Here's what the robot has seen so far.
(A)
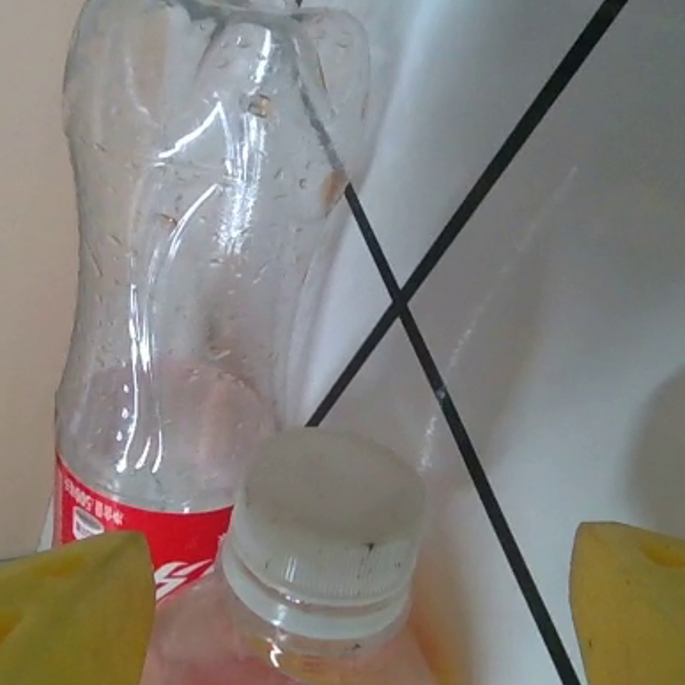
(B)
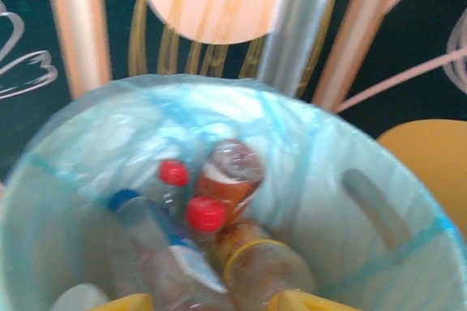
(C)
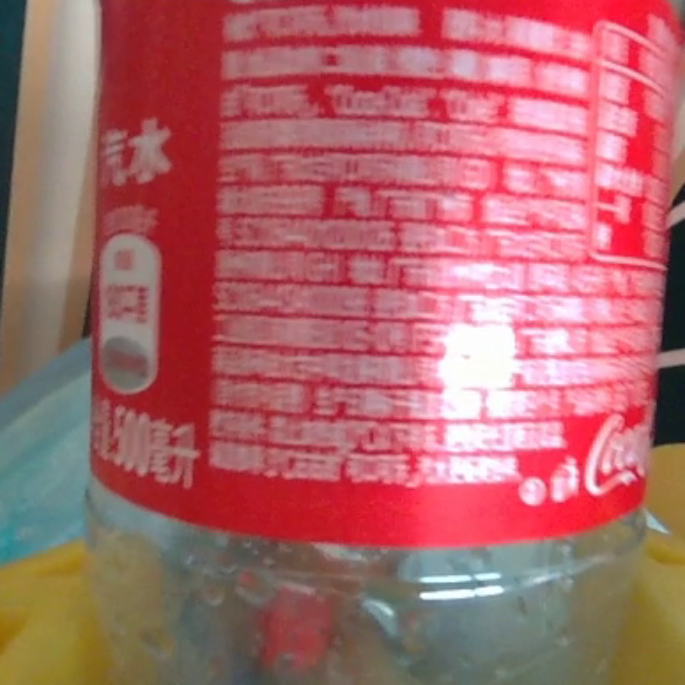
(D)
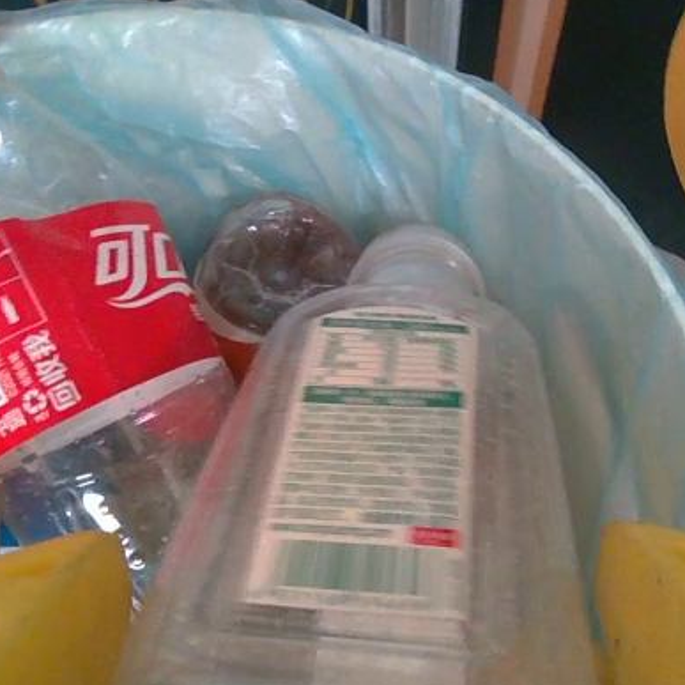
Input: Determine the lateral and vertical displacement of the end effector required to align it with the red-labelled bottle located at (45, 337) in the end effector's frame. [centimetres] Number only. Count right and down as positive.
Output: -6.2, -0.5
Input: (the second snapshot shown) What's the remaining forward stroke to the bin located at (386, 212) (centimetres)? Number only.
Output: 13.9
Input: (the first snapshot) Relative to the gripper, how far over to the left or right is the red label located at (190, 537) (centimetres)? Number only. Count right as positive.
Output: -4.1
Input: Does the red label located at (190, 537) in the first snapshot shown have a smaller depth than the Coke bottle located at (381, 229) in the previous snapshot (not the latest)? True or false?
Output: False
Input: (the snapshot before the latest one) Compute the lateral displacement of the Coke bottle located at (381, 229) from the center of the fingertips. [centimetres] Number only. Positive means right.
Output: 0.1
